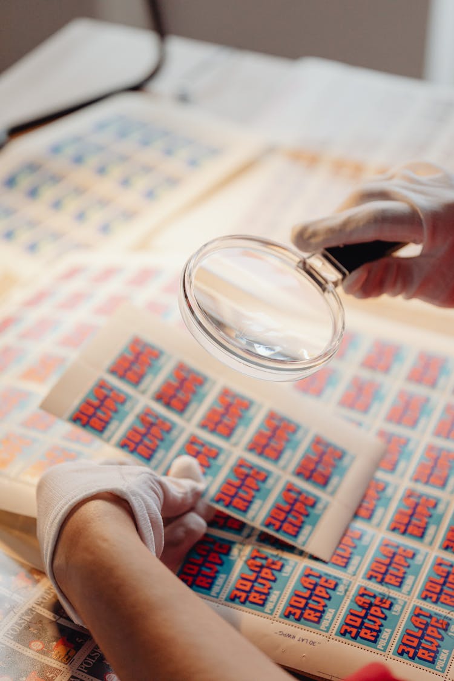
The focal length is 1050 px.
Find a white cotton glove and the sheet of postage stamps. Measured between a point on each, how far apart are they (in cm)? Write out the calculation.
White cotton glove: at (146, 501), depth ≈ 48.9 cm
Sheet of postage stamps: at (220, 431), depth ≈ 58.3 cm
Gap across the image ≈ 4.2 cm
Depth gap = 58.3 − 48.9 = 9.4 cm
Straight-line distance = √(gap across the image² + depth gap²) = √(4.2² + 9.4²) = 10.3 cm
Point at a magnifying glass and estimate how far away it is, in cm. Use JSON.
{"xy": [269, 303], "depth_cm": 54.2}
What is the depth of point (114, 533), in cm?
46.2
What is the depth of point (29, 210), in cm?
76.4
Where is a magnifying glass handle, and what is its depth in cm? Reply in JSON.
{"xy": [362, 253], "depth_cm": 53.5}
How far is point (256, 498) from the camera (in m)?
0.552
